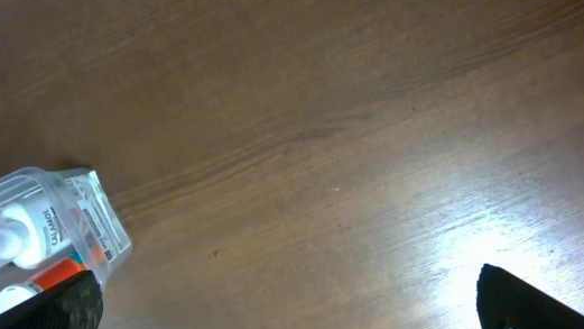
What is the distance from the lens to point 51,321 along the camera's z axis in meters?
0.068

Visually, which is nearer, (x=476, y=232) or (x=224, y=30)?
(x=224, y=30)

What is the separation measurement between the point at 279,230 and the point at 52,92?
0.296 metres

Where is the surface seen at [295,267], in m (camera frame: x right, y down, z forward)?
(0.003, 0.118, 0.418)

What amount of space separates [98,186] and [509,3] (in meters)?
0.478

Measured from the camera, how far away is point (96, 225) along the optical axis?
1.149 feet

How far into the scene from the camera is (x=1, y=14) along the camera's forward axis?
1.232ft

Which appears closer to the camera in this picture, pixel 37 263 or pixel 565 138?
pixel 37 263

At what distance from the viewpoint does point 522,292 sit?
7.8 centimetres

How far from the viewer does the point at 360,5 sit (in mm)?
382

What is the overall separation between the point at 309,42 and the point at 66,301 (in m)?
0.356

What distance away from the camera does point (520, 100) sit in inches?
15.65

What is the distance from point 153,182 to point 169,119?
7.3 centimetres

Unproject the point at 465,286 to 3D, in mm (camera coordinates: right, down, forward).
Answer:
(197, 139, 424)

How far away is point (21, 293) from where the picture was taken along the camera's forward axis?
27.4 centimetres

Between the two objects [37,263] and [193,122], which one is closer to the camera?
[37,263]

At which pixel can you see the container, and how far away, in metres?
[87, 210], 0.346 metres

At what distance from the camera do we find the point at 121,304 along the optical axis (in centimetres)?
42.0
